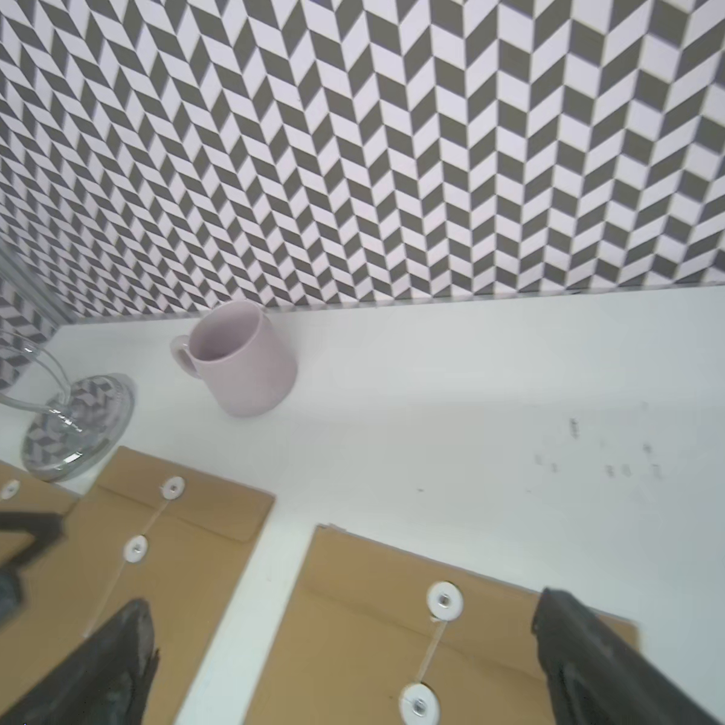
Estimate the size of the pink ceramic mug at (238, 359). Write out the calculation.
Real size ≈ 12.8 cm
Endpoints: (206, 316), (273, 406)
Apparent size = sqrt((273 - 206)^2 + (406 - 316)^2) = 112 px
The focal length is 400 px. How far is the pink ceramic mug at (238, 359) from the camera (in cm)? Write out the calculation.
Distance from the camera = focal length * real size / apparent size = 400 * 12.8 / 112 = 45.7 cm
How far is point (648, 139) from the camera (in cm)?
33.2
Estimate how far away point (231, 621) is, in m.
0.328
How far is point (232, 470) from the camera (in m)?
0.418
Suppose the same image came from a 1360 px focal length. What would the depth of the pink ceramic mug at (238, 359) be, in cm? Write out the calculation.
Distance from the camera = focal length * real size / apparent size = 1360 * 12.8 / 112 = 155.4 cm
